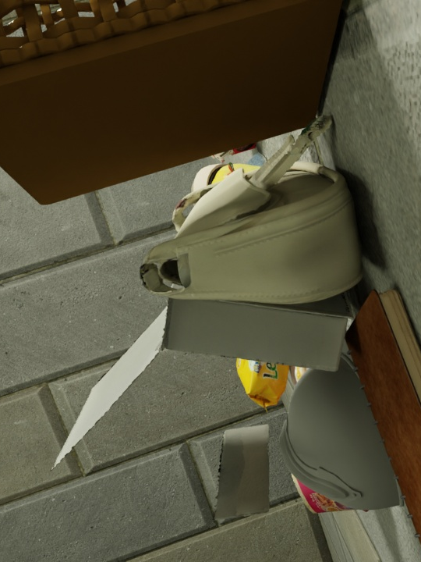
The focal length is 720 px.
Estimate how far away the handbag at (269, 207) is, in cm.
63.8
